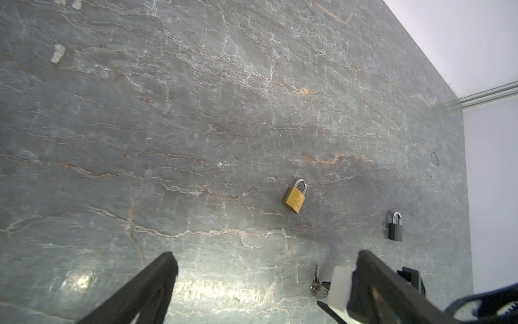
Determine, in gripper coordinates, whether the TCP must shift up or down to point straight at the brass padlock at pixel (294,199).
Down
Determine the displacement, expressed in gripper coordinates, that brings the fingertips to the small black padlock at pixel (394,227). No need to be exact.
Right 249 millimetres, down 169 millimetres and forward 184 millimetres
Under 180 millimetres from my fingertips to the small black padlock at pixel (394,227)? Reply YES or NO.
NO
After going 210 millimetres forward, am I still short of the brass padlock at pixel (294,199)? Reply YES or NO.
NO
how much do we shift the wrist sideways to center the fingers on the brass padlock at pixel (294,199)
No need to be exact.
Right 44 millimetres
